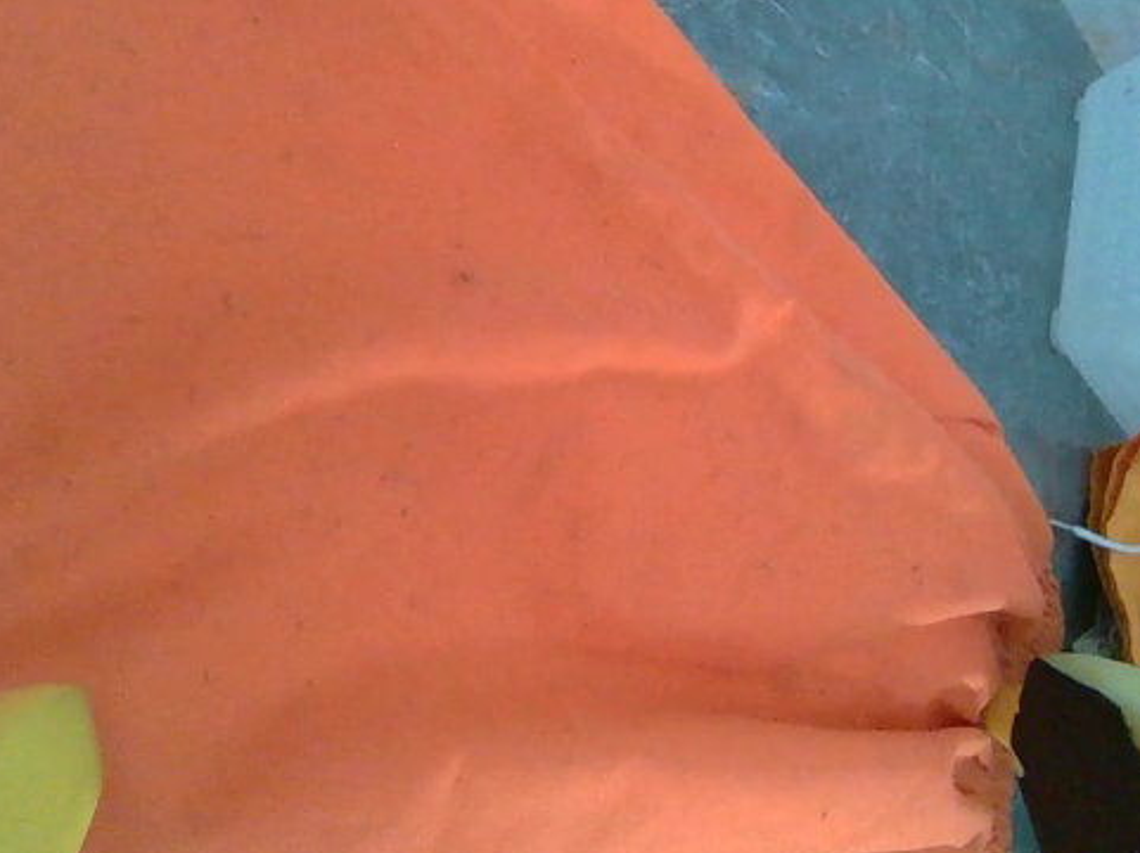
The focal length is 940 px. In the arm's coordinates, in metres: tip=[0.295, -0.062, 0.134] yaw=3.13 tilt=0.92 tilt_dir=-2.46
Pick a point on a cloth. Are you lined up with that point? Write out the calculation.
Cloth: pixel (337, 358)
Where the gripper would land, going straight down: (107, 580)
Offset right in the picture ≈ 0.050 m
Offset up in the picture ≈ 0.047 m
Picture right, in the arm's axes = (cos(yaw), sin(yaw)) = (cos(3.13), sin(3.13)) = (-1.000, 0.012)
Picture up, in the arm's axes = (-sin(yaw), cos(yaw)) = (-0.012, -1.000)
Move = offset right × picture right + offset up × picture up = 0.050 × (-1.000, 0.012) + 0.047 × (-0.012, -1.000) = (-0.051, -0.046) m
Target = tip + move = (0.295, -0.062) + (-0.051, -0.046) = (0.244, -0.108) m
Length of the move = √((-0.051)² + (-0.046)²) = 0.069 m
Lined up (within 0.02 m)? 0.069 ≥ 0.02, so no
